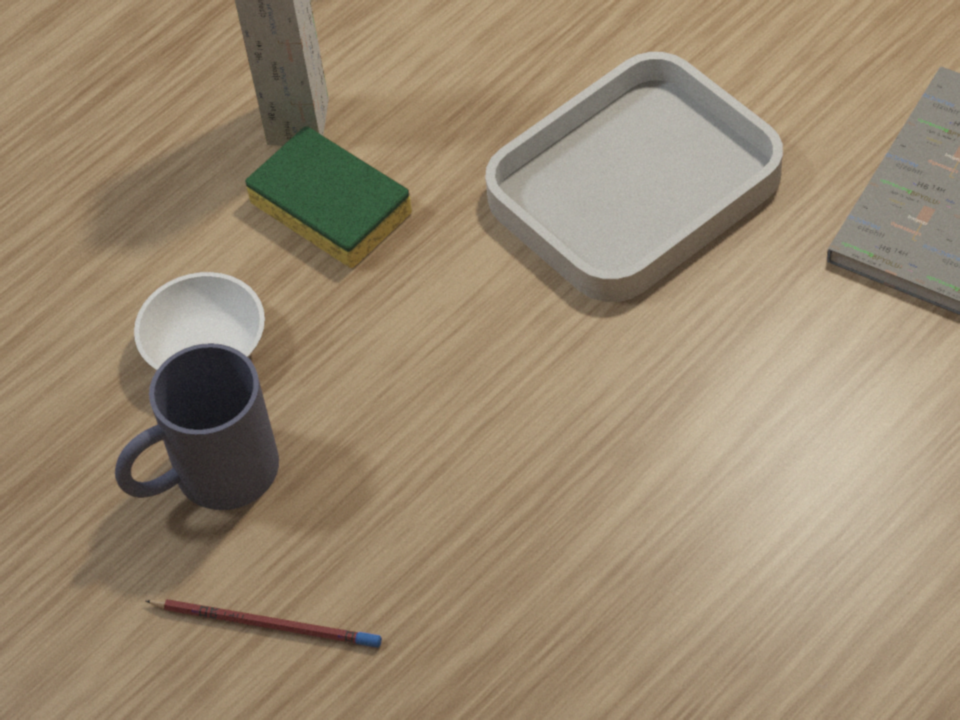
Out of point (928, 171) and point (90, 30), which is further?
point (90, 30)

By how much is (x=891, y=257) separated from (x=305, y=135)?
40.6cm

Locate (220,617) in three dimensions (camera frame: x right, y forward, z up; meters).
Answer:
(-0.156, 1.356, -0.155)

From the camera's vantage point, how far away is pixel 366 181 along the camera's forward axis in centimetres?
151.8

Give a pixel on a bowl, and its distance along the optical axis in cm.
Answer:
[198,316], 148.8 cm

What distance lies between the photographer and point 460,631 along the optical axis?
1.345m

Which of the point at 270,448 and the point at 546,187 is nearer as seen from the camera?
the point at 270,448

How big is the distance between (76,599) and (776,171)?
0.537 meters

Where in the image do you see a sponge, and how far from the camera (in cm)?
(329,196), 151.3 cm

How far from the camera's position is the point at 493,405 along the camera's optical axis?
1436mm

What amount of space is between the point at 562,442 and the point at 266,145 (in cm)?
32.7

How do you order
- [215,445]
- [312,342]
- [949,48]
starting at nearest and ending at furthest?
1. [215,445]
2. [312,342]
3. [949,48]

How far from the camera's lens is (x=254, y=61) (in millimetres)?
1504

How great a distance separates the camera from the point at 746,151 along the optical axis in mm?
1538

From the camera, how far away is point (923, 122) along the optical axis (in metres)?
1.527

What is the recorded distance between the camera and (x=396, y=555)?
1.378 metres

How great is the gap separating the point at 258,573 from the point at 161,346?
184 mm

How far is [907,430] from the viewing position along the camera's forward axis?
1.404 meters

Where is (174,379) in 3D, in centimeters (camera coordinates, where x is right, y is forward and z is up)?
(-18.7, 138.1, -1.2)
